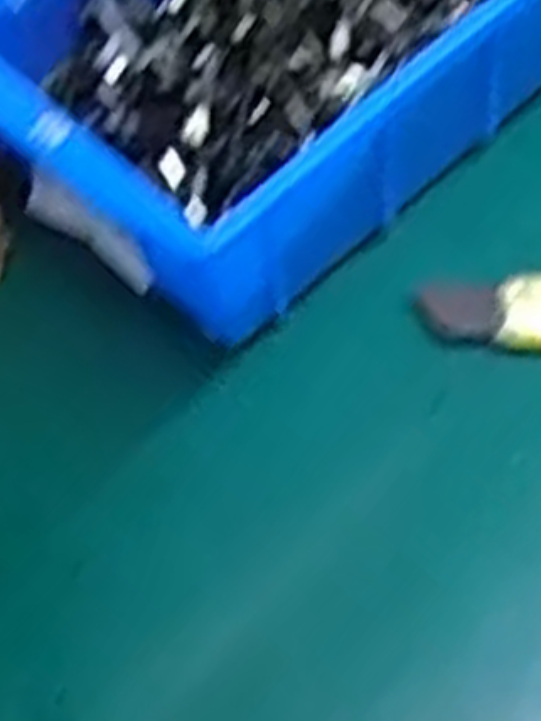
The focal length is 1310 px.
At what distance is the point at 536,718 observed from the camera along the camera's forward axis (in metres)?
0.344

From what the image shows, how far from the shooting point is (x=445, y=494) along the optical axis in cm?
38.1

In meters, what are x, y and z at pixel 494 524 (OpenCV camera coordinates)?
(0.065, 0.047, 0.374)

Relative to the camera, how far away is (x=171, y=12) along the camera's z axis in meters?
0.435

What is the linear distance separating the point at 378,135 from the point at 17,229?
120mm

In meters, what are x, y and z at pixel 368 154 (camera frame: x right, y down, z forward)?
(0.030, -0.061, 0.398)

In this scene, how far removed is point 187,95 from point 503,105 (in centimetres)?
10.3

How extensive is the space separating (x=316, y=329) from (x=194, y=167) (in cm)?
6.1

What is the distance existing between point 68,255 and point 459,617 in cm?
16.9

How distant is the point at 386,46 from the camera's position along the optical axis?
1.349 feet

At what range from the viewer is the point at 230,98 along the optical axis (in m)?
0.414

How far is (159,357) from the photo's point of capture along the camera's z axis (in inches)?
16.30

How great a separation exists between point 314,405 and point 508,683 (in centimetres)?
10.5

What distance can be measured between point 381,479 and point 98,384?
0.306 ft

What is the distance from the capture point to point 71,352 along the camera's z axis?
0.417 m

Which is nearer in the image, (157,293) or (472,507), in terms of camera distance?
(472,507)

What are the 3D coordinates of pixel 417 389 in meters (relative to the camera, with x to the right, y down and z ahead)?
(0.045, 0.009, 0.398)

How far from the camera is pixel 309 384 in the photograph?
0.405 m

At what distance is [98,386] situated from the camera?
0.413 m
